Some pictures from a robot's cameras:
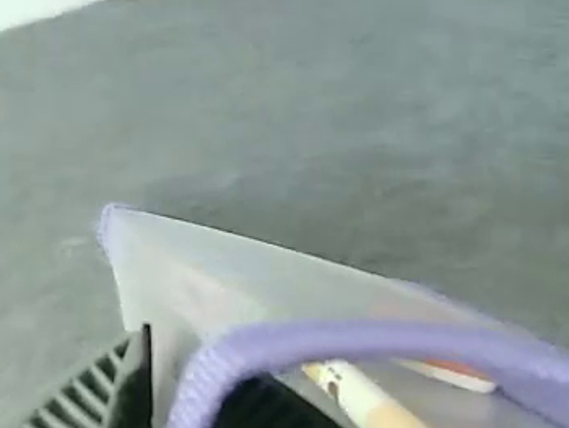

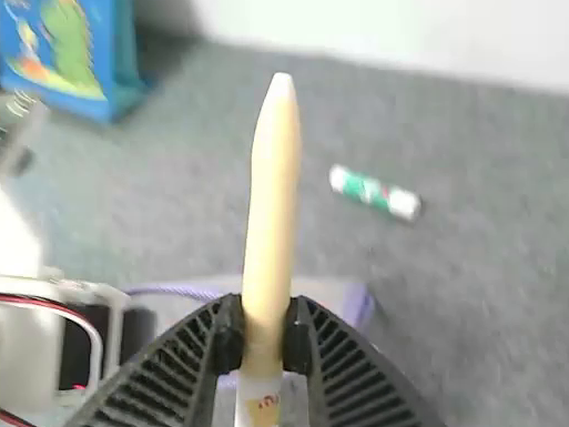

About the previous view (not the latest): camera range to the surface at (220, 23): 487 mm
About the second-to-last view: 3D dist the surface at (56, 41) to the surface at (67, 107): 56 mm
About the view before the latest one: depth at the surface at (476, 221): 422 mm
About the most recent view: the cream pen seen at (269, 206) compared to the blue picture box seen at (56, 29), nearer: The cream pen
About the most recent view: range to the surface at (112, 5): 533 mm
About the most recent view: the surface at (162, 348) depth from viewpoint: 105 mm
